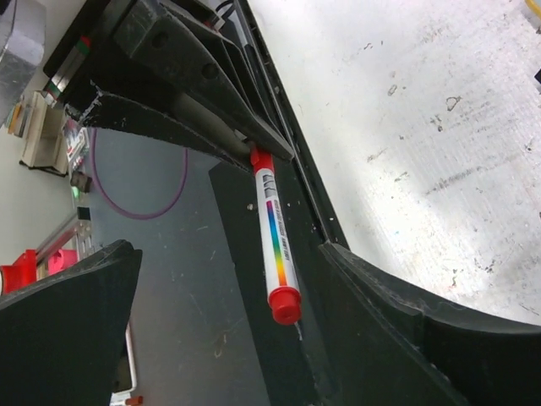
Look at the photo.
Measured from the camera, the surface at (x=30, y=196) sits behind the marker at (x=275, y=245) by 2174 mm.
The distance from the surface at (x=354, y=374) to the marker at (x=275, y=245) is 51 mm.
From the surface at (x=533, y=234) to the surface at (x=30, y=196) it is 2714 mm.
The segment joining the surface at (x=291, y=167) and the surface at (x=108, y=260) has a length of 357 mm.
The distance from the surface at (x=68, y=228) to the surface at (x=298, y=110) is 634 mm.
The surface at (x=354, y=374) is at a depth of 101 mm.
The scene depth at the surface at (x=533, y=234) is 301 mm.
The z-distance from the camera to the surface at (x=291, y=167) is 450 mm.
